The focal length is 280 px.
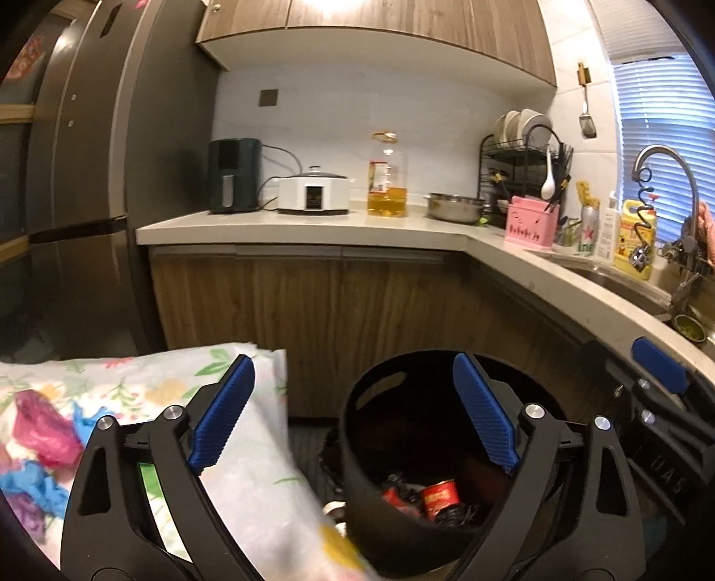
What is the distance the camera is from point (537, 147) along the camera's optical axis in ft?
2.599

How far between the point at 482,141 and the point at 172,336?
160.3 cm

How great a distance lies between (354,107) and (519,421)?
1.313 meters

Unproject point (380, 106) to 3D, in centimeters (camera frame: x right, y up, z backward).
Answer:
(11.9, 82.9, -106.4)

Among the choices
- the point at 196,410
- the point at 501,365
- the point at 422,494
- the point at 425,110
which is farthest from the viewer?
the point at 425,110

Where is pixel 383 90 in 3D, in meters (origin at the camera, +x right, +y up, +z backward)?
(0.133, 0.913, -1.035)

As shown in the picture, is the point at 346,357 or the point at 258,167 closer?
the point at 346,357

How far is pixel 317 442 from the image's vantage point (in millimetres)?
884

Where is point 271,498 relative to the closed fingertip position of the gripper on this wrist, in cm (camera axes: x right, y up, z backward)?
(-7.6, -16.1, -5.3)

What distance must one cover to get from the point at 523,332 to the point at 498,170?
36.77 inches

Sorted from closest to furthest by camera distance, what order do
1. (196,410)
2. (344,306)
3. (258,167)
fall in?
(196,410) → (344,306) → (258,167)

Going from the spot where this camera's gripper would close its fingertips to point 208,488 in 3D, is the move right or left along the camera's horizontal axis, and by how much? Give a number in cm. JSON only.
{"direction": "left", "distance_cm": 13.8}

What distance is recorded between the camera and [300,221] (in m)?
0.732

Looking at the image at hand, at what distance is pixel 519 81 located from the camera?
804 mm

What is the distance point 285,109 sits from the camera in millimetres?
1036

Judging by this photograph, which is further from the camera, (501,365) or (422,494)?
(422,494)

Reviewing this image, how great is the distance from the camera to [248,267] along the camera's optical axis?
2.336 feet

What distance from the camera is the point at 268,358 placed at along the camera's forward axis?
0.435m

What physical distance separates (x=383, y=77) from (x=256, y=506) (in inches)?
57.74

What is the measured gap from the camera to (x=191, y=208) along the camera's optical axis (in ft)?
3.139

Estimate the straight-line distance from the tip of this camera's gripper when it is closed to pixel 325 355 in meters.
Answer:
0.722

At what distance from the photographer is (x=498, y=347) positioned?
1.819ft

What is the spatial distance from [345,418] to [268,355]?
0.280 m

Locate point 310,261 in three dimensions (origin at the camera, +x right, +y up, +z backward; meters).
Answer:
(-0.117, 0.062, -0.720)

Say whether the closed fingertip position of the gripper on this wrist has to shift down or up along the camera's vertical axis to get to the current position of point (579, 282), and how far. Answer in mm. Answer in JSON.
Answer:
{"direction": "up", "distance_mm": 38}

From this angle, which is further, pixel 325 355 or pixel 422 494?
pixel 325 355

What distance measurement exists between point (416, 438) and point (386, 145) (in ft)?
3.195
